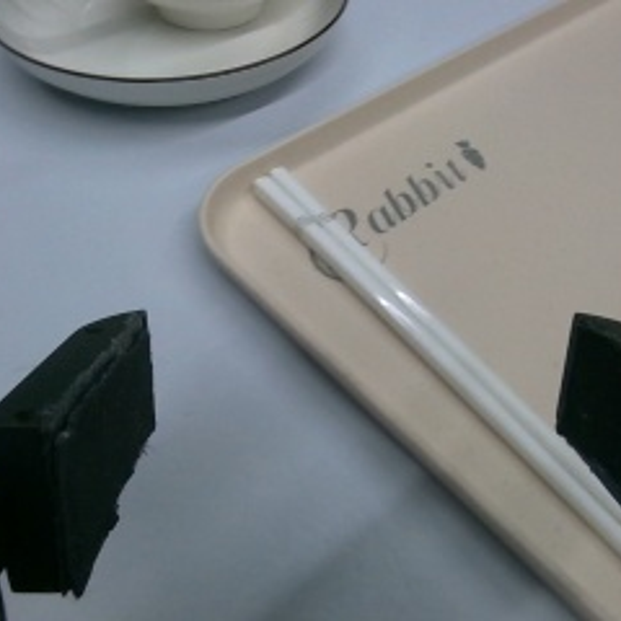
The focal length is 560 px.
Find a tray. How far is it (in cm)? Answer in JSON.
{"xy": [604, 172], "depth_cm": 24.7}
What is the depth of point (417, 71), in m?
0.30
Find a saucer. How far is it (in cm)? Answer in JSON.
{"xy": [97, 45], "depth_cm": 28.8}
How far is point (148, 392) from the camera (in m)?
0.09
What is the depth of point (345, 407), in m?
0.18
